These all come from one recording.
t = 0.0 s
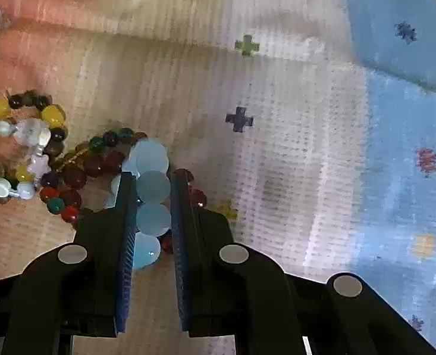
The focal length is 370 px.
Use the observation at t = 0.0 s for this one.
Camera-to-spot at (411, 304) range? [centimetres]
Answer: Its depth is about 21.0 cm.
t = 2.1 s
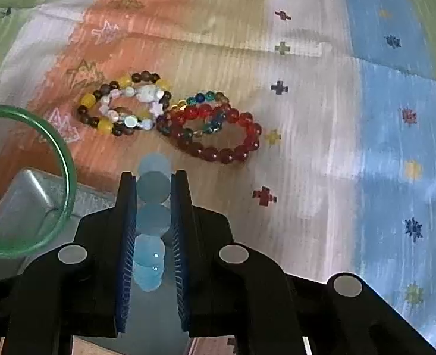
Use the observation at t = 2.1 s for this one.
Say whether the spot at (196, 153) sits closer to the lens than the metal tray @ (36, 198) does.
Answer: no
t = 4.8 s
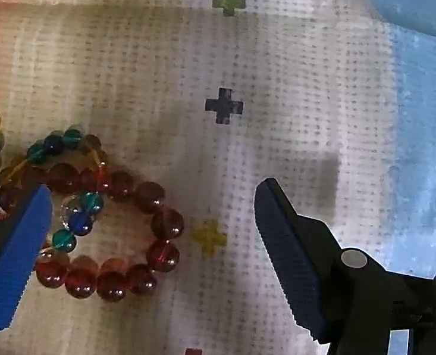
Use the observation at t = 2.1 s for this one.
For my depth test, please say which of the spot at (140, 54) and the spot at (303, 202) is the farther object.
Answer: I think the spot at (140, 54).
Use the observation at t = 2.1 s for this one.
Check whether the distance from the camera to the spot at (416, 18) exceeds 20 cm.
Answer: yes
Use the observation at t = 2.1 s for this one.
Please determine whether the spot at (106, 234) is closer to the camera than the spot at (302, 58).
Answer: yes
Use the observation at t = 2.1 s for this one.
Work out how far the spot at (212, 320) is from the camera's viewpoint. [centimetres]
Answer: Close to 7.2 cm.
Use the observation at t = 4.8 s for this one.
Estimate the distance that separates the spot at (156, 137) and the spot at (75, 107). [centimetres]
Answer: Approximately 4.0 cm.
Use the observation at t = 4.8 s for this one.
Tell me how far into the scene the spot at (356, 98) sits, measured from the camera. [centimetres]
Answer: Roughly 16.5 cm from the viewpoint.
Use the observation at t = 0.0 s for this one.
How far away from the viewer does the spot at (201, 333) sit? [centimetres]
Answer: Roughly 7.2 cm.
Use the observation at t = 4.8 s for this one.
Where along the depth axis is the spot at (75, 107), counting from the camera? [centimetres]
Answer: Approximately 15.4 cm.
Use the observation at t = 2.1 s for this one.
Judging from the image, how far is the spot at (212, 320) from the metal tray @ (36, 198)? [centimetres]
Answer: 21.0 cm
